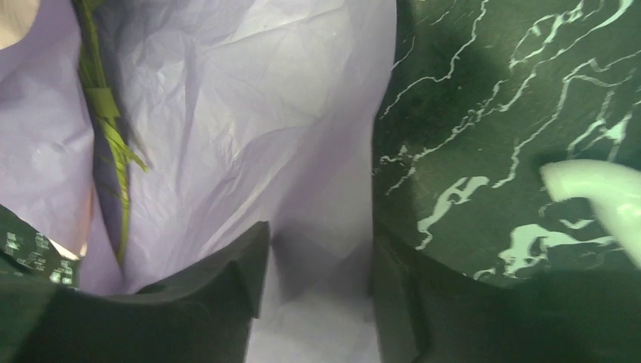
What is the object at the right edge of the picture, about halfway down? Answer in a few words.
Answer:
A smooth white object with a rounded end
Can you tell how far pixel x=534, y=265 is from the camera? Answer in a sentence.
Answer:
The z-distance from the camera to pixel x=534, y=265 is 198 mm.
Tell me the distance from the viewpoint to the black marbled table located at x=492, y=113. Answer in a sentence.
Answer:
Measured from the camera, the black marbled table located at x=492, y=113 is 171 mm away.
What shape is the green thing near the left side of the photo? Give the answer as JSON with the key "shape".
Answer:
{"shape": "long and thin"}
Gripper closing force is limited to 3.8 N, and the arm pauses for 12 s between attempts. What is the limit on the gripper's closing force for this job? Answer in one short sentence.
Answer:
The gripper's closing force is limited to 3.8 N.
What is the direct line distance between pixel x=534, y=265 and pixel x=472, y=86? Answer in a sentence.
Answer:
A straight line from pixel x=534, y=265 to pixel x=472, y=86 would be 116 mm long.
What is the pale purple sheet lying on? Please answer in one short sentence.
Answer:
It is lying on a dark surface with white marble-like veins.
